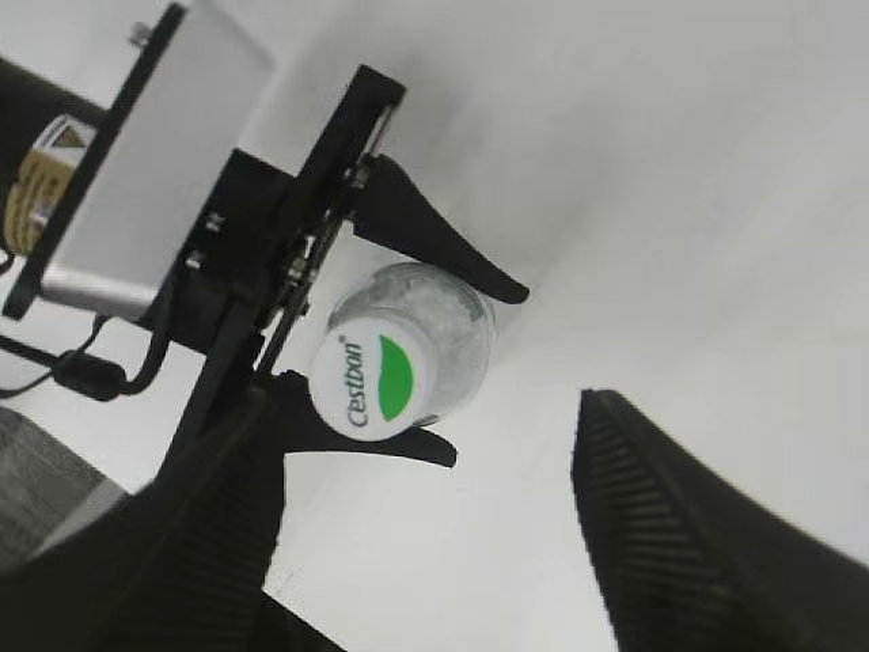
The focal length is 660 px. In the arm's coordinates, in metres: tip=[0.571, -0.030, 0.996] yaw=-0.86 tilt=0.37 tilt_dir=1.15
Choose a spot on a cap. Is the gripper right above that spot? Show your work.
Cap: at (376, 379)
Spot straight below the gripper: (477, 343)
Offset right in the picture: about -0.019 m
Offset up in the picture: about 0.002 m
Picture right, in the arm's axes = (cos(yaw), sin(yaw)) = (cos(-0.86), sin(-0.86)) = (0.652, -0.758)
Picture up, in the arm's axes = (-sin(yaw), cos(yaw)) = (0.758, 0.652)
Move = offset right * picture right + offset up * picture up = -0.019 * (0.652, -0.758) + 0.002 * (0.758, 0.652) = (-0.011, 0.016) m
New position = tip + move = (0.571, -0.030) + (-0.011, 0.016) = (0.560, -0.014) m
Length of the move = sqrt((-0.011)^2 + 0.016^2) = 0.019 m
Lined up (within 0.02 m)? 0.019 < 0.02, so yes
